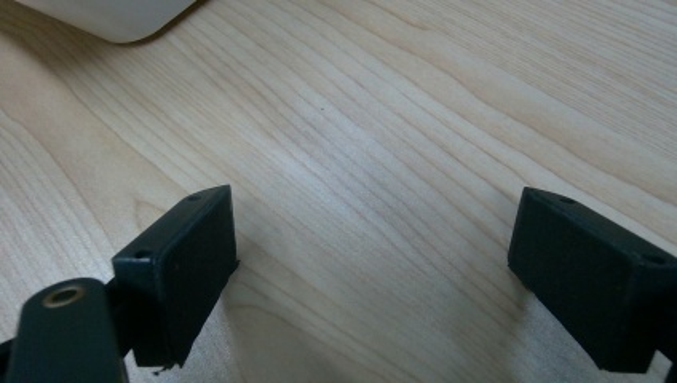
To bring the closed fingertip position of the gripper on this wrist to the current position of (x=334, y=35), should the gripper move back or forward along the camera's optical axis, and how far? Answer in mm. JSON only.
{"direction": "forward", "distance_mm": 33}

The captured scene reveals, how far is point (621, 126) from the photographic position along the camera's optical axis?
0.122m

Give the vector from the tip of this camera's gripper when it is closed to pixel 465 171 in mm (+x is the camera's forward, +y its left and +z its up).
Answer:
(2, -33, 13)

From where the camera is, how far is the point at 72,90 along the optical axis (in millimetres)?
132

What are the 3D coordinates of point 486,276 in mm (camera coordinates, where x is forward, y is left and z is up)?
(98, -42, -24)

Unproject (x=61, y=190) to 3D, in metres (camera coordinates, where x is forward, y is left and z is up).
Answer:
(0.112, 0.090, 0.000)

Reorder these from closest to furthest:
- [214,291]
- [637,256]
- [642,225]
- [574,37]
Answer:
[637,256], [214,291], [642,225], [574,37]

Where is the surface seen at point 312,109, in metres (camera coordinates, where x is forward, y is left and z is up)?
(0.127, 0.009, 0.030)

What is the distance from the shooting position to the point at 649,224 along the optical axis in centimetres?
10.5

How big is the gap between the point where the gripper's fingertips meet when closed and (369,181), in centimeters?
1.0

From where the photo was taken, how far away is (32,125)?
0.408ft

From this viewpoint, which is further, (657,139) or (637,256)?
(657,139)

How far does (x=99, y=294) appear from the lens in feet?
0.184

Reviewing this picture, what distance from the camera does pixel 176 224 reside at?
69mm

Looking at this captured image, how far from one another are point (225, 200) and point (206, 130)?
4.8cm

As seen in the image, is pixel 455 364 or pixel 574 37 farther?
pixel 574 37

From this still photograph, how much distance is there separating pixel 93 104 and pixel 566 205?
0.155 m

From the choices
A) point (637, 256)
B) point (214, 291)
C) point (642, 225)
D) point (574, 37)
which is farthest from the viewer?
point (574, 37)

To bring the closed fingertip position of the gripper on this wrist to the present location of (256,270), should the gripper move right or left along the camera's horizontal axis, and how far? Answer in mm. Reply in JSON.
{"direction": "left", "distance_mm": 32}

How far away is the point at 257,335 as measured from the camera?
9.2 cm

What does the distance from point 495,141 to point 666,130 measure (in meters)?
0.061

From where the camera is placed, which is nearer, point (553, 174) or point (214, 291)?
point (214, 291)

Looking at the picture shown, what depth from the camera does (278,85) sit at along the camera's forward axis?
132mm

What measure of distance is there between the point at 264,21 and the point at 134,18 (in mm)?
50

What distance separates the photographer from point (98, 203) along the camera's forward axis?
0.359 ft
